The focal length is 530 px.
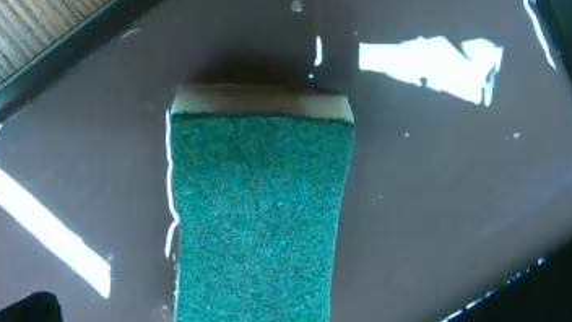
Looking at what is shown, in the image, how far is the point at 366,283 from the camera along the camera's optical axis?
215mm

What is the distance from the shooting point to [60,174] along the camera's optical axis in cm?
18.6

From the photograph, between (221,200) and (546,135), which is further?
(546,135)

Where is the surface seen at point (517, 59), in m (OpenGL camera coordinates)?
(0.082, 0.036, -0.180)

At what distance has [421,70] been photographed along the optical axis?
0.590 ft

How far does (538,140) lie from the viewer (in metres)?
0.194

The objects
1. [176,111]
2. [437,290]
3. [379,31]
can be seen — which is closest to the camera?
[176,111]

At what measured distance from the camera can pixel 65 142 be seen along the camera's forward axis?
18.2cm

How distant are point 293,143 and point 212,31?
4.7 cm

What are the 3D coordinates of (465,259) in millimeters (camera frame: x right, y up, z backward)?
(74, -40, -214)

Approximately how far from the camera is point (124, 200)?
0.192m

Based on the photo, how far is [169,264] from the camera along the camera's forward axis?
204 millimetres

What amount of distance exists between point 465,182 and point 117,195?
0.128 metres

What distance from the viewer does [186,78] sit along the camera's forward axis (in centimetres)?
17.6

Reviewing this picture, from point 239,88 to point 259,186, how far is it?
3.5cm

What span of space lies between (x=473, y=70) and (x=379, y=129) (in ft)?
0.128

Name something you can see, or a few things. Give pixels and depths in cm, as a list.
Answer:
- green sponge [257, 231]: 16.5 cm
- smaller black tray [563, 85]: 18.6 cm

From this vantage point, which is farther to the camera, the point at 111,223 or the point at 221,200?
the point at 111,223
